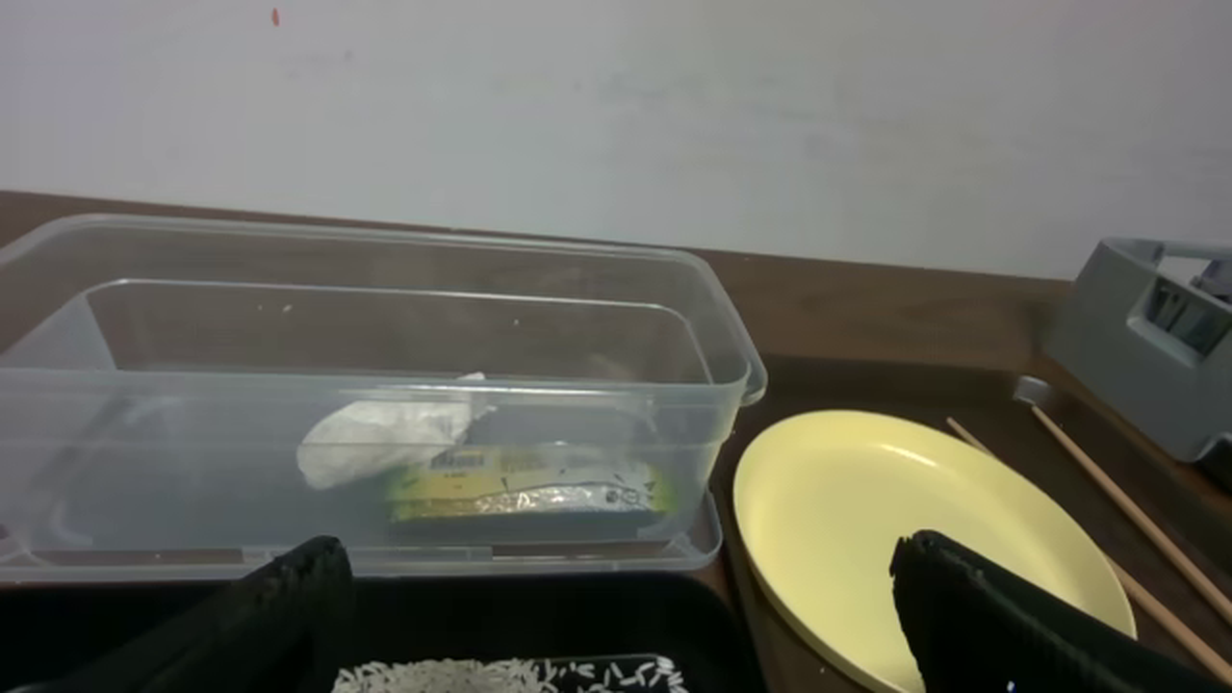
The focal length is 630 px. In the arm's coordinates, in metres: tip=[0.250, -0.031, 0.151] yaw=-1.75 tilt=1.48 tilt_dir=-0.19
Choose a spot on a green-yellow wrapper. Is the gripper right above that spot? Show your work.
Green-yellow wrapper: pixel (539, 489)
Where the gripper would land: below the image
Offset right in the image ≈ -0.017 m
Offset up in the image ≈ 0.139 m
Image right, in the arm's axes = (cos(yaw), sin(yaw)) = (cos(-1.75), sin(-1.75)) = (-0.178, -0.984)
Image up, in the arm's axes = (-sin(yaw), cos(yaw)) = (0.984, -0.178)
Move = offset right × image right + offset up × image up = -0.017 × (-0.178, -0.984) + 0.139 × (0.984, -0.178) = (0.140, -0.008) m
Goal = tip + move = (0.250, -0.031) + (0.140, -0.008) = (0.390, -0.039) m
Distance to move = √(0.140² + (-0.008)²) = 0.140 m
Lined up (within 0.02 m)? 0.140 ≥ 0.02, so no
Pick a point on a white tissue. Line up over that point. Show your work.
White tissue: pixel (382, 441)
Where the gripper would land: below the image
Offset right in the image ≈ -0.081 m
Offset up in the image ≈ 0.127 m
Image right, in the arm's axes = (cos(yaw), sin(yaw)) = (cos(-1.75), sin(-1.75)) = (-0.178, -0.984)
Image up, in the arm's axes = (-sin(yaw), cos(yaw)) = (0.984, -0.178)
Move = offset right × image right + offset up × image up = -0.081 × (-0.178, -0.984) + 0.127 × (0.984, -0.178) = (0.139, 0.057) m
Goal = tip + move = (0.250, -0.031) + (0.139, 0.057) = (0.389, 0.026) m
Distance to move = √(0.139² + 0.057²) = 0.150 m
Lined up before the move (within 0.02 m)? 0.150 ≥ 0.02, so no
